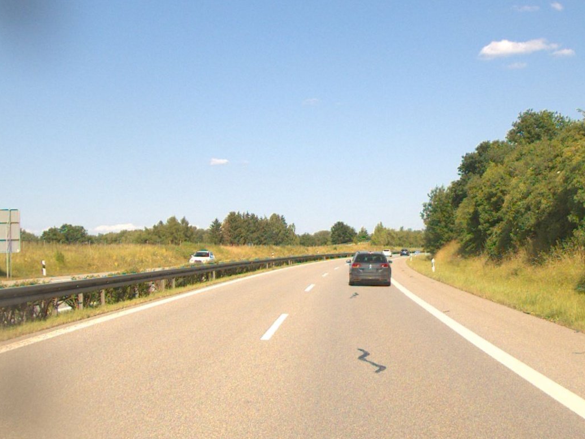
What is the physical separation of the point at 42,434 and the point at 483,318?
47.2 ft

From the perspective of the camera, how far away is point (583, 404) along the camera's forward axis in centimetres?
909

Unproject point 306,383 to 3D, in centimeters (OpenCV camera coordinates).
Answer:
(15, 179, 1041)

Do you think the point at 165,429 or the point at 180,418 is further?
the point at 180,418

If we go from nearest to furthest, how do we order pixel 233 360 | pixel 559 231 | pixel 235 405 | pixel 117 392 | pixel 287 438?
pixel 287 438, pixel 235 405, pixel 117 392, pixel 233 360, pixel 559 231

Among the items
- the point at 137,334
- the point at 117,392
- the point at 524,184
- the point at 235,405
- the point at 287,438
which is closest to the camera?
the point at 287,438

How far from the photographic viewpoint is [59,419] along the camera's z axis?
325 inches

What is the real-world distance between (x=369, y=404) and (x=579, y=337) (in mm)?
8324

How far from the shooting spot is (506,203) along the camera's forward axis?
50.6m

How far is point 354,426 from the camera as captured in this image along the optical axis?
7.96 m

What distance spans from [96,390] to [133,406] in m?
1.15

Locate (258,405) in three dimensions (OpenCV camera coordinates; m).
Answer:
(-0.34, 1.74, 8.96)

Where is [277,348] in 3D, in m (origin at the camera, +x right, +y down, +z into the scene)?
(-0.22, 1.90, 14.12)

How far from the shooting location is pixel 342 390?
994 cm

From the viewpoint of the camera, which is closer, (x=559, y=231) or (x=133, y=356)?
(x=133, y=356)

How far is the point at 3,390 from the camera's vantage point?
989 centimetres

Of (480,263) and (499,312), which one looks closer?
(499,312)

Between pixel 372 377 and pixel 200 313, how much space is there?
11.0 metres

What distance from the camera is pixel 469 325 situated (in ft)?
61.1

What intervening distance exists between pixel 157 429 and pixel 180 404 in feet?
4.05

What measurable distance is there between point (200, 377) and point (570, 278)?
90.1 ft

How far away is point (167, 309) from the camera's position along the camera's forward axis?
891 inches

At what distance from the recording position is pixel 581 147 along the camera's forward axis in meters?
38.6
